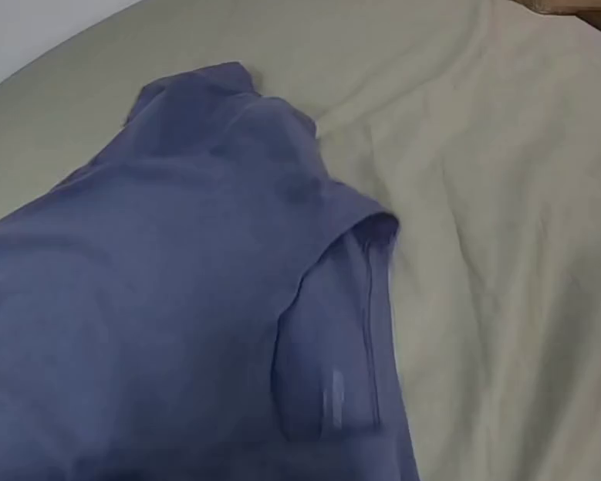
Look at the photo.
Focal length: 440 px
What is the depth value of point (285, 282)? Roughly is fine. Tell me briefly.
The depth of point (285, 282) is 25 cm.

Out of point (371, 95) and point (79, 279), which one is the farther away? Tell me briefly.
Seen from the camera, of point (371, 95) and point (79, 279) the further one is point (371, 95).

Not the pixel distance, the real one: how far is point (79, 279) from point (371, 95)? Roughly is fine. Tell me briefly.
A straight line from point (79, 279) to point (371, 95) would be 27 cm long.

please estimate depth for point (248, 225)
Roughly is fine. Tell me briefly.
The depth of point (248, 225) is 28 cm.

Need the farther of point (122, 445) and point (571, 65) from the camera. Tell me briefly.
From the camera's viewpoint, the farther of point (122, 445) and point (571, 65) is point (571, 65).

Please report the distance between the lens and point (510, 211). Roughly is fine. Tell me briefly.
The z-distance from the camera to point (510, 211) is 25 cm.

